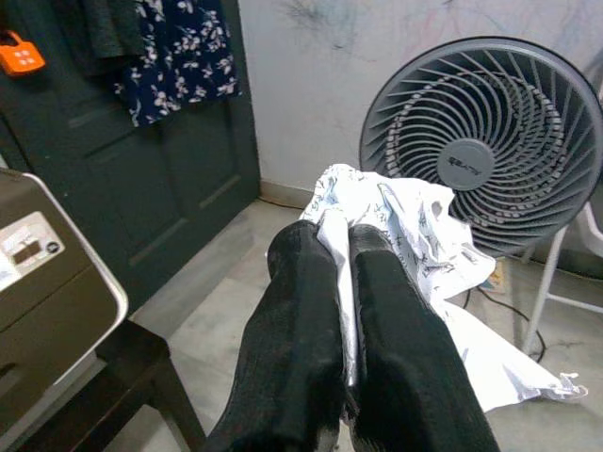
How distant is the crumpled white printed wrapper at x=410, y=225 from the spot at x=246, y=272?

~119.9 cm

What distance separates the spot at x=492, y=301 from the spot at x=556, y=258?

~25.5 cm

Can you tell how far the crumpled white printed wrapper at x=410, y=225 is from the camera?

~10.9 cm

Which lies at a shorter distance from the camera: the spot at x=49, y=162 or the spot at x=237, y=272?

The spot at x=49, y=162

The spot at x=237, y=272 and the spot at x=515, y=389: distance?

~121.7 cm

